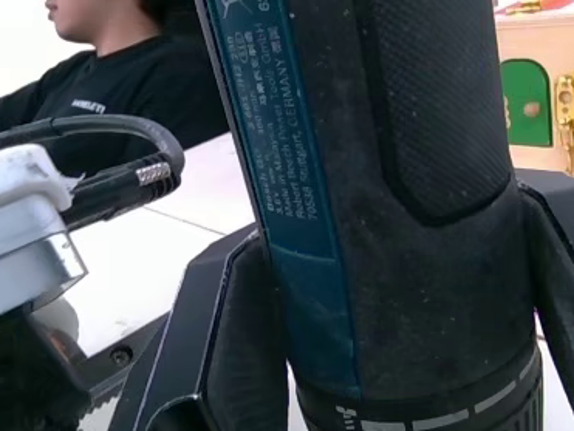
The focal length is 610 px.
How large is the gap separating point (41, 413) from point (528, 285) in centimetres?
9.9

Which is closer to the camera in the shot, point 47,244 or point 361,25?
point 361,25

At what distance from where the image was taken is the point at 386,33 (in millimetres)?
64

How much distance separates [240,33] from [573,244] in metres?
0.045

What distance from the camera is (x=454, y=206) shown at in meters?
0.071

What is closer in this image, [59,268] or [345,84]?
[345,84]

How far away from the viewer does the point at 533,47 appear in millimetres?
390

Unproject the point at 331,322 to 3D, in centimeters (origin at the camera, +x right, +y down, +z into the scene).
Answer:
(0.6, 1.3, 7.7)

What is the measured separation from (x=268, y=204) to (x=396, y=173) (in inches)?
0.68

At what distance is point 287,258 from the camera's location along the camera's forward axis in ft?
0.256

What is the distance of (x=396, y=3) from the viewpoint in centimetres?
6.3

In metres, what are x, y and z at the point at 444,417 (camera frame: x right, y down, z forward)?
(0.021, 0.026, 0.079)

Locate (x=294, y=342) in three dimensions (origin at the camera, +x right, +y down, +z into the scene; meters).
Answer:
(0.001, 0.017, 0.085)

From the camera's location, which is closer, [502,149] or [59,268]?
[502,149]

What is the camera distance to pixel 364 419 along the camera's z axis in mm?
82

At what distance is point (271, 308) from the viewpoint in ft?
0.286

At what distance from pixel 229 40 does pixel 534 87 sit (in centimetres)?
37.9

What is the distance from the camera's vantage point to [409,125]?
6.7cm

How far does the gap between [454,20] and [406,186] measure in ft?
0.063

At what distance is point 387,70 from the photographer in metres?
0.065

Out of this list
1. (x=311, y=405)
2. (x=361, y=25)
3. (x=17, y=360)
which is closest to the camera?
(x=361, y=25)

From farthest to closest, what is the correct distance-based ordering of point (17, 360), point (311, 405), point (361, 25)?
point (17, 360)
point (311, 405)
point (361, 25)
